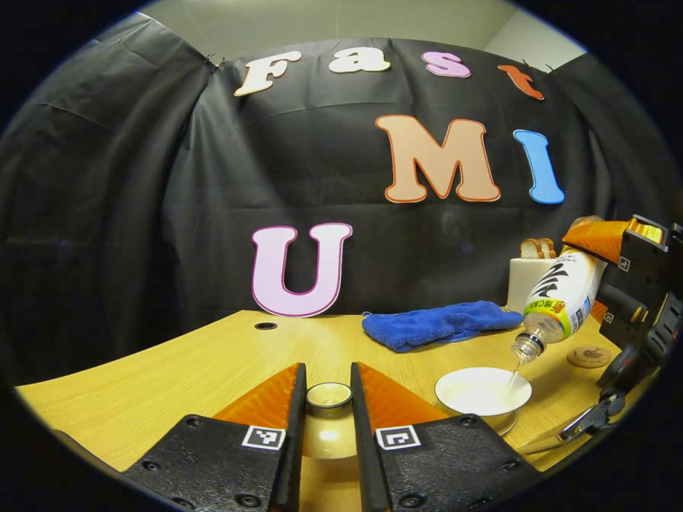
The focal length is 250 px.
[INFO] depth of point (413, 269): 62.3 cm.
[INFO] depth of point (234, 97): 66.7 cm.
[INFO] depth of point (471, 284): 60.2 cm.
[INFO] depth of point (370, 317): 48.0 cm.
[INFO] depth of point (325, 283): 61.8 cm.
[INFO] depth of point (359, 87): 63.5 cm.
